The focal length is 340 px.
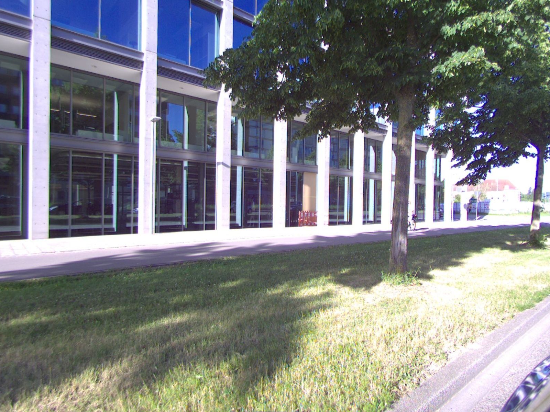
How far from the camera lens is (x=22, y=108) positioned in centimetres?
1391

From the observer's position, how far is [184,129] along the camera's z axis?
19169 millimetres

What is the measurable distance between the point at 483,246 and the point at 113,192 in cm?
1473

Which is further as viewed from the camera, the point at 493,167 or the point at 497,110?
the point at 493,167

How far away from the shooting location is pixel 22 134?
12.5 meters

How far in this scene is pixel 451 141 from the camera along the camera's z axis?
48.8ft

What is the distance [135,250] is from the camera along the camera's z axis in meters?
9.71

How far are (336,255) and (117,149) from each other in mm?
10717

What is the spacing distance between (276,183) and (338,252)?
946 cm

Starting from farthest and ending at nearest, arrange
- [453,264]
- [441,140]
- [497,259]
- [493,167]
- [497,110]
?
[441,140] → [493,167] → [497,110] → [497,259] → [453,264]

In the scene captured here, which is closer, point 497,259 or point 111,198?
point 497,259

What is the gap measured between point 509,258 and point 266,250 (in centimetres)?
658

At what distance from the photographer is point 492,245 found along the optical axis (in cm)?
1271

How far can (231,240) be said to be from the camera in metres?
12.5

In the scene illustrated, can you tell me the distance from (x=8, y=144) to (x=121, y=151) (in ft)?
13.1

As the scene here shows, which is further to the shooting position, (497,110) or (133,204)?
(133,204)

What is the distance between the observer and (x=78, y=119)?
82.1 ft

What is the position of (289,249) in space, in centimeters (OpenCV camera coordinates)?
(47, 134, 1098)

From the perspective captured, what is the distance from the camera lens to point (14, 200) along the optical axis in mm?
12587

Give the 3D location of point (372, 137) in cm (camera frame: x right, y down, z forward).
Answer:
(791, -543, 2799)

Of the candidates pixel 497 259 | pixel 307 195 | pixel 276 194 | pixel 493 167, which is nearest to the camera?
pixel 497 259

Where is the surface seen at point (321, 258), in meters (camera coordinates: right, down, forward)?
(1.20, 1.30, 8.81)

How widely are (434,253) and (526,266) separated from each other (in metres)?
2.52
